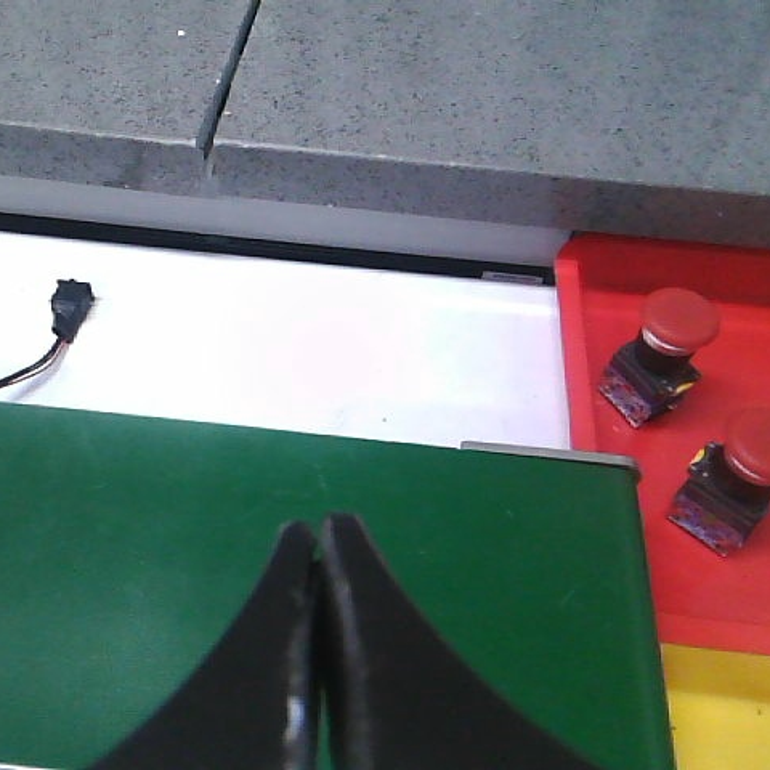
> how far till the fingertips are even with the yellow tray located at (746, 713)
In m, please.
0.180 m
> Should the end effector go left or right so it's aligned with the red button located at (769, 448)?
right
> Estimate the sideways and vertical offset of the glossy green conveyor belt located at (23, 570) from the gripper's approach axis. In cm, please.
left 12.0 cm and down 11.7 cm
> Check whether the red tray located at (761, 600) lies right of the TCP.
yes
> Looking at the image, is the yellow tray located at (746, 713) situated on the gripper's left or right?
right
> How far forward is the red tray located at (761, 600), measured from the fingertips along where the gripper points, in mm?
223 mm
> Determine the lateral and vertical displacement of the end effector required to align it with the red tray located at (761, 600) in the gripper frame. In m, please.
right 0.210 m and down 0.168 m
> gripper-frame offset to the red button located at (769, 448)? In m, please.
right 0.194 m, down 0.084 m and forward 0.215 m
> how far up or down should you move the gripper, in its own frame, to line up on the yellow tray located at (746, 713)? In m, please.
down 0.196 m
